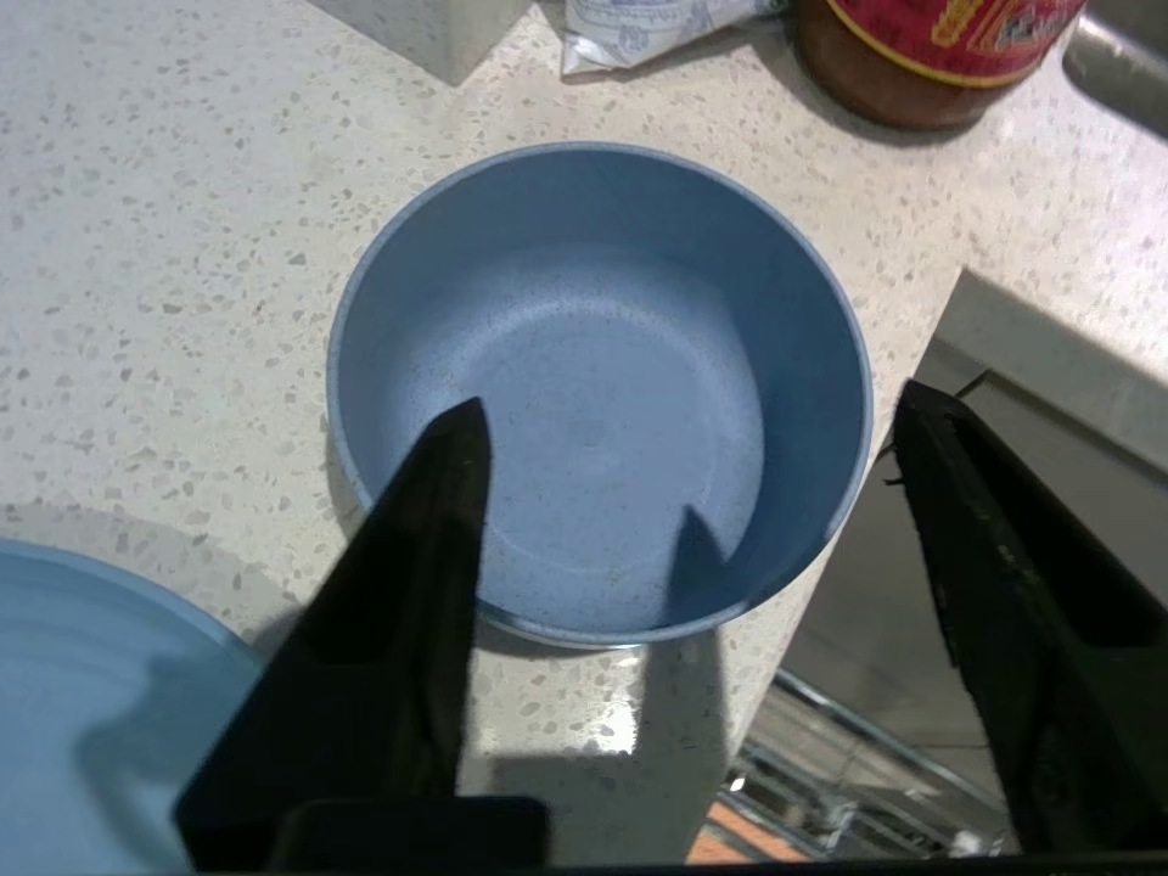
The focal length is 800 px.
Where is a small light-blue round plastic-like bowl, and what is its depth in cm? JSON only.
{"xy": [599, 388], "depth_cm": 22.8}
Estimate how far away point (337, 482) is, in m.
0.22
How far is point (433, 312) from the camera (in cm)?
21.0
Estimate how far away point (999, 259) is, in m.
0.28
